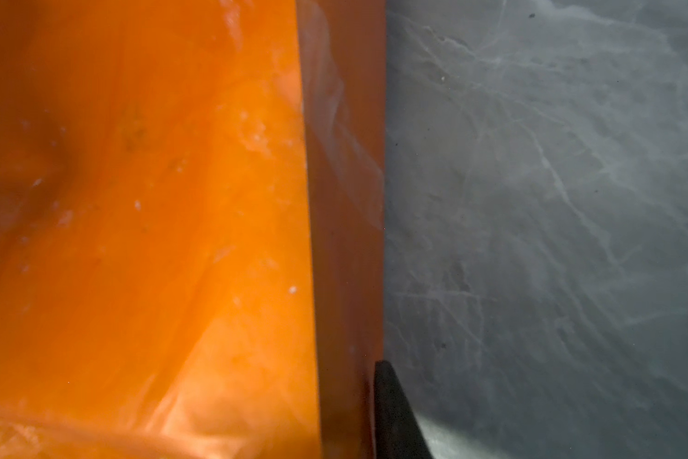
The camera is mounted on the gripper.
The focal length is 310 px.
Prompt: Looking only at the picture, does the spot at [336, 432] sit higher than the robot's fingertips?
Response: No.

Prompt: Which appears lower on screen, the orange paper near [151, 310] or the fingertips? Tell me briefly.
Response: In the picture, the fingertips appear lower than the orange paper near [151, 310].

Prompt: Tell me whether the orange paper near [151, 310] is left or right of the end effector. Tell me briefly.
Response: From what I can see, left.

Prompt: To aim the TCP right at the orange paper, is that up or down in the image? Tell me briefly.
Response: Should be up.

